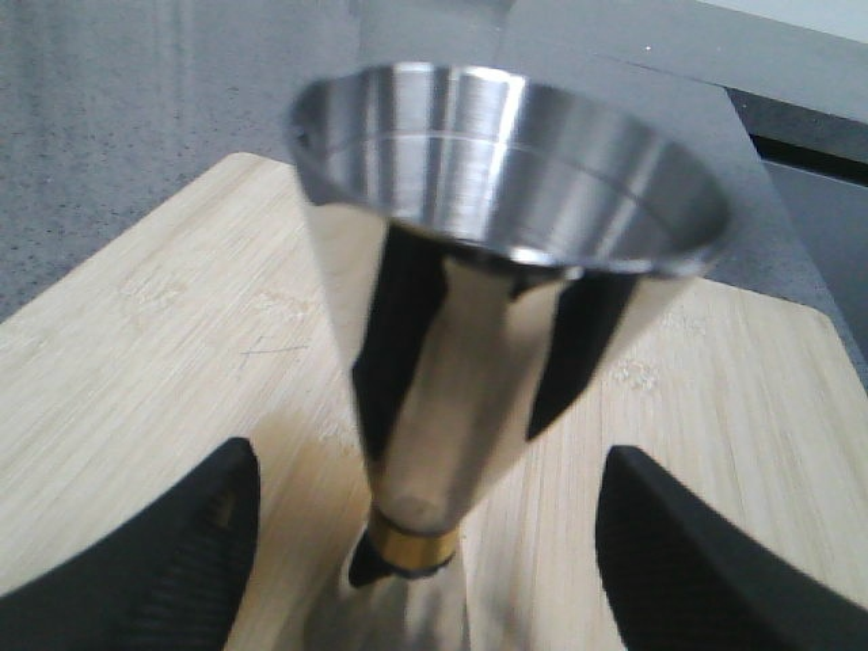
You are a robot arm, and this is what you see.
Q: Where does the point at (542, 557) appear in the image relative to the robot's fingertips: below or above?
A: below
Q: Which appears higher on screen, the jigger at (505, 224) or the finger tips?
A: the jigger at (505, 224)
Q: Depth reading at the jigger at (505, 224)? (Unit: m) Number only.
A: 0.089
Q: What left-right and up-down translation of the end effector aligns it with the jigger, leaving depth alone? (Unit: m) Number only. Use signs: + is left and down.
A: [-0.010, -0.050]
